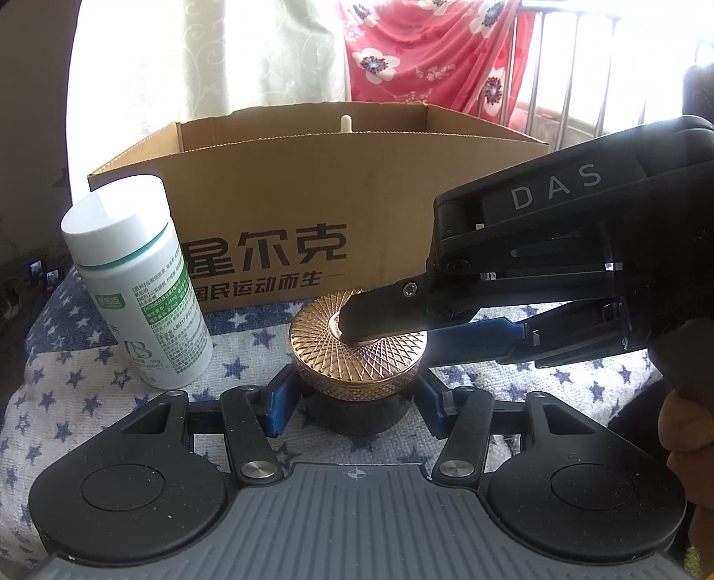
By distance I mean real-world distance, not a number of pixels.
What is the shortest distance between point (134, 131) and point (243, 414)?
0.612 metres

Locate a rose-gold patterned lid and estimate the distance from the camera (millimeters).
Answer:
[357, 353], 118 millimeters

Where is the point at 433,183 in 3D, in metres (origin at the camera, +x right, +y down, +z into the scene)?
(0.045, -0.066, 0.190)

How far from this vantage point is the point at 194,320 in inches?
5.91

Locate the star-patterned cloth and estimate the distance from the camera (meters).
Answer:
(80, 402), 0.136 meters

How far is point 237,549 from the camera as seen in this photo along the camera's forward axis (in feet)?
0.129

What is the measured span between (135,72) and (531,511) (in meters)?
0.681

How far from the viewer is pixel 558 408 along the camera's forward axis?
0.078 metres

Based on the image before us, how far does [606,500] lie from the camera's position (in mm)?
41

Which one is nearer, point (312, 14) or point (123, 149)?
point (123, 149)

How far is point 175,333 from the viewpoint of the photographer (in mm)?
138

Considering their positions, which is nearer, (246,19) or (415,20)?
(246,19)

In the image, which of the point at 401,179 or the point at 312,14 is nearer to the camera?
the point at 401,179

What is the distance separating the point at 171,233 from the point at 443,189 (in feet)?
0.502

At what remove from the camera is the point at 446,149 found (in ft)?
0.579

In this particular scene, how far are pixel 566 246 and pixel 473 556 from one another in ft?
0.209

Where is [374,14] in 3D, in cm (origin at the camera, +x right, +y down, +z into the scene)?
(7.8, -136.3, 120.9)

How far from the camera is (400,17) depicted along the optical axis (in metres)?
1.173

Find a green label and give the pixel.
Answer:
(169, 300)

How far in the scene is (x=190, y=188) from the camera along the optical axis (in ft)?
0.507

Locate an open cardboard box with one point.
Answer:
(321,214)

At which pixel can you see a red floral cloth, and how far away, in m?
(429, 49), 1.106 m
